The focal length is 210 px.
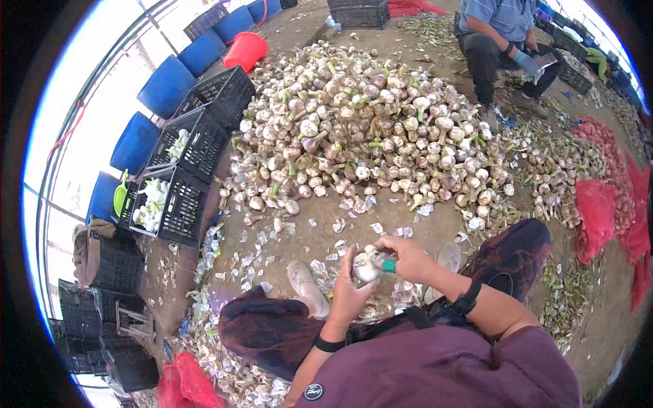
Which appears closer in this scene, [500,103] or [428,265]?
[428,265]

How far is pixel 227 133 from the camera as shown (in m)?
0.869

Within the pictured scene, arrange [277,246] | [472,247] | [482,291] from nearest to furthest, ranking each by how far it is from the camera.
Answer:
[482,291]
[472,247]
[277,246]

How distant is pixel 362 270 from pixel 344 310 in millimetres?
82

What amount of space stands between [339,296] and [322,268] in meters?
0.406

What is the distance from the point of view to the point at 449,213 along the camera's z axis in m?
0.754

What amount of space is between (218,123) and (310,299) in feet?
2.823

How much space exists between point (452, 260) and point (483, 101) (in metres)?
0.822

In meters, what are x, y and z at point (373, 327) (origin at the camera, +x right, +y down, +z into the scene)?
(0.056, 0.236, 0.365)

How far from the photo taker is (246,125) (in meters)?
0.813

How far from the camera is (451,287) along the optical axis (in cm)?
29.1

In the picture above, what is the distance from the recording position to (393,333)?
0.310 m

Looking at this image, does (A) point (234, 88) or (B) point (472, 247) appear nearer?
(B) point (472, 247)

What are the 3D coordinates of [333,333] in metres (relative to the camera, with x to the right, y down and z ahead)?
(-0.020, 0.218, 0.318)

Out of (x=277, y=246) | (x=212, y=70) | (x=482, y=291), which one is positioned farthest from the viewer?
(x=212, y=70)

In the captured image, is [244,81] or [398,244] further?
[244,81]

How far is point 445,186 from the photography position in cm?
72.6

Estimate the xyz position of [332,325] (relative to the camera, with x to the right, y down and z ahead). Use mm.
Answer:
(-22, 205, 325)

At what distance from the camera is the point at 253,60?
3.590 feet

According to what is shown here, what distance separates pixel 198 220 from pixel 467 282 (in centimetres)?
96.7

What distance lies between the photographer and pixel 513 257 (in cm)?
33.2

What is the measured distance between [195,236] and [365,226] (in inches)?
29.32

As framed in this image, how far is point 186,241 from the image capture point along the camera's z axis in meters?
0.725
